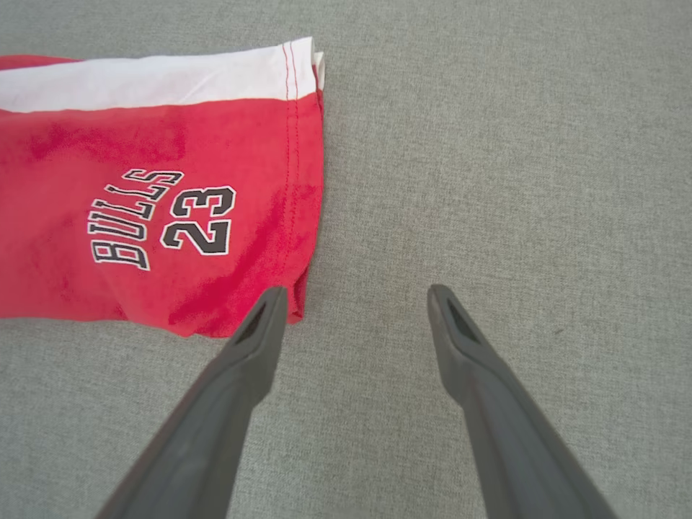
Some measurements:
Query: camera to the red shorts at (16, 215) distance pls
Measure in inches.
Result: 7.0 in
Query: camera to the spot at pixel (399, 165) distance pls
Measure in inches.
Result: 7.6 in
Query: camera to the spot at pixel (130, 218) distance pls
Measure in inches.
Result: 6.7 in
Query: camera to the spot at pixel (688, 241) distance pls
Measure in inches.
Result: 6.5 in
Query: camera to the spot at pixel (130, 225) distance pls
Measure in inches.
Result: 6.6 in
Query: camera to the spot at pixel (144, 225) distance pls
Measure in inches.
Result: 6.7 in
